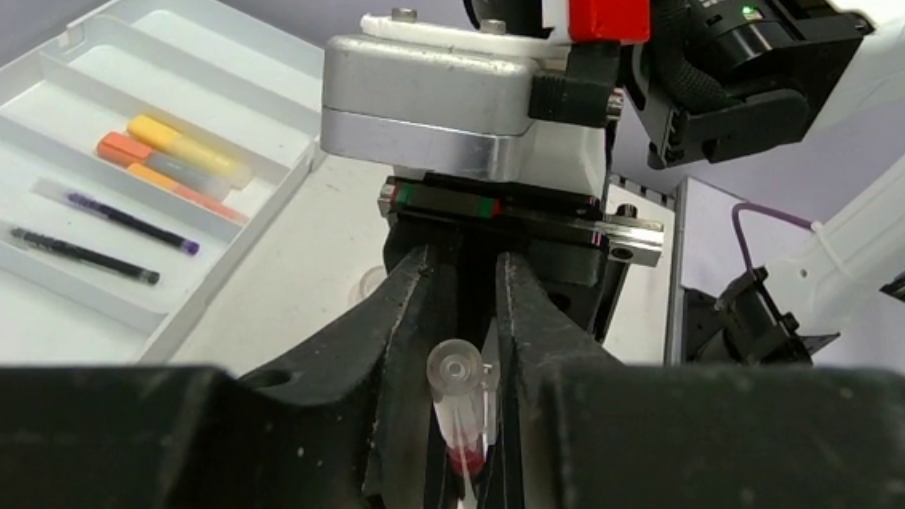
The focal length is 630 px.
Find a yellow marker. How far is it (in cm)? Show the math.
Location: (149, 132)
Edges: (130, 122), (250, 178)
Apparent size = √((250 − 130)² + (178 − 122)²) = 132 px
Physical size ≈ 11.8 cm
Depth = focal length × physical size ÷ apparent size = 630 × 11.8 ÷ 132 = 56.3 cm
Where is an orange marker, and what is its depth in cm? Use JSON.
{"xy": [146, 173], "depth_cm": 53.7}
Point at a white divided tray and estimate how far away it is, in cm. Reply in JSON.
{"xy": [168, 53], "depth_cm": 64.2}
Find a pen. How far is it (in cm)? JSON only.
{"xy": [47, 188], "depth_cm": 51.8}
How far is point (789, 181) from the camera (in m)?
0.795
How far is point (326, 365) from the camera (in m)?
0.080
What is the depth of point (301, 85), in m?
0.707
